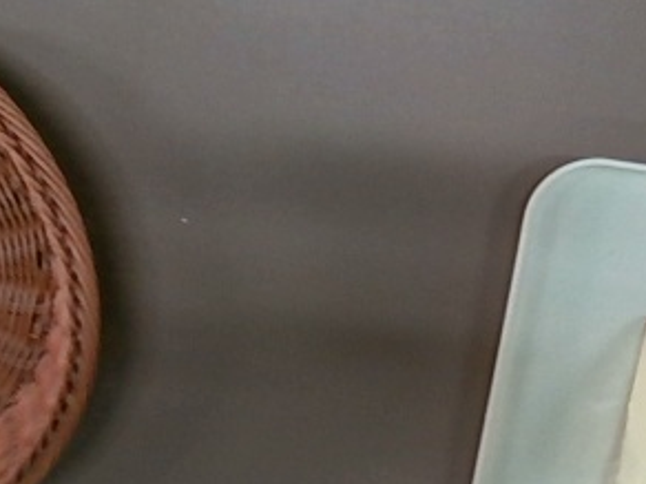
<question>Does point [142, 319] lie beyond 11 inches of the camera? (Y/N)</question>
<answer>Y.</answer>
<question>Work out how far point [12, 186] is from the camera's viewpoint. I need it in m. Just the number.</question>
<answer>0.444</answer>
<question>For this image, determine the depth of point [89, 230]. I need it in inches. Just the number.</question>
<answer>18.2</answer>
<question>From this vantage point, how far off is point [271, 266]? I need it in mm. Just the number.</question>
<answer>458</answer>
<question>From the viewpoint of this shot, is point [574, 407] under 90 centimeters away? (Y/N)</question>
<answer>Y.</answer>
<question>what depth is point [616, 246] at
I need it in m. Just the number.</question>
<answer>0.434</answer>
